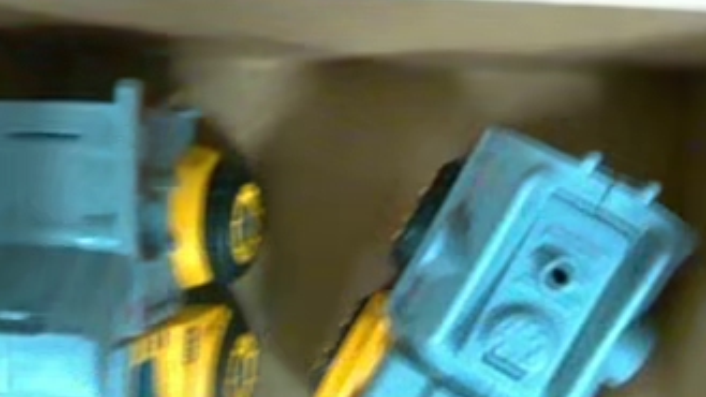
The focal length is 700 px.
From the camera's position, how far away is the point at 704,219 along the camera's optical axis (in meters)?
0.170

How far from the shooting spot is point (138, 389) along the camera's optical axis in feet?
0.524

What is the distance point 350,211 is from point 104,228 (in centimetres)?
7.8

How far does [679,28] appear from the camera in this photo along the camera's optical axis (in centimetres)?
12.5

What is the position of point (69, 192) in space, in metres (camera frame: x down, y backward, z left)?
(-0.001, -0.152, 0.061)

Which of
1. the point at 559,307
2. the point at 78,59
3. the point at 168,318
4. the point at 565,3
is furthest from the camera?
the point at 78,59

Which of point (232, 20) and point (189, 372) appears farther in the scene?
point (189, 372)

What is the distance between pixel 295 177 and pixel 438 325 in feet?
0.289

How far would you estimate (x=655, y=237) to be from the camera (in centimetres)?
13.1

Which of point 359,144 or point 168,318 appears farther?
point 359,144

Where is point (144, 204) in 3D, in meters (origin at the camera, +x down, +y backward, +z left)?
(0.002, -0.155, 0.046)

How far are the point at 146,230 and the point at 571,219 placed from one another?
0.092 m

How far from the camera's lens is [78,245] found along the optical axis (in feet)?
0.501

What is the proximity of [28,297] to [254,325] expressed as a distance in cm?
8.1

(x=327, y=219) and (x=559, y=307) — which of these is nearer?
(x=559, y=307)

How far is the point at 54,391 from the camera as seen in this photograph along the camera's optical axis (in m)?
0.142

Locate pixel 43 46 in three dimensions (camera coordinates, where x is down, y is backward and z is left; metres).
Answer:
(-0.043, -0.199, 0.087)

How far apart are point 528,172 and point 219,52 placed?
0.344 feet

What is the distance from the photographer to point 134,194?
150mm

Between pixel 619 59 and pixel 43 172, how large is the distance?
5.48 inches

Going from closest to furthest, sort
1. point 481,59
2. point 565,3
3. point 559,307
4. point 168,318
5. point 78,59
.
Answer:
point 565,3
point 559,307
point 168,318
point 481,59
point 78,59

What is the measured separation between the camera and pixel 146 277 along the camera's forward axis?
0.518 feet

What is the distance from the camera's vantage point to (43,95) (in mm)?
204
